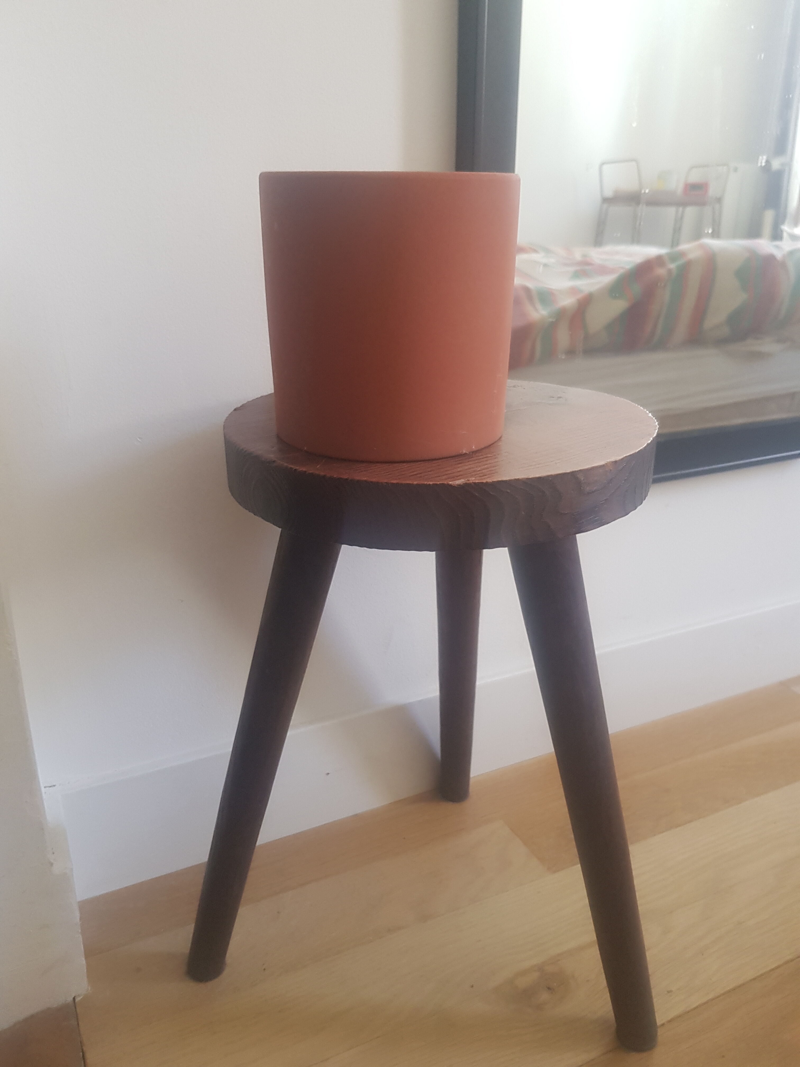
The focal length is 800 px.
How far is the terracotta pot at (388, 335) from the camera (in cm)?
47.4
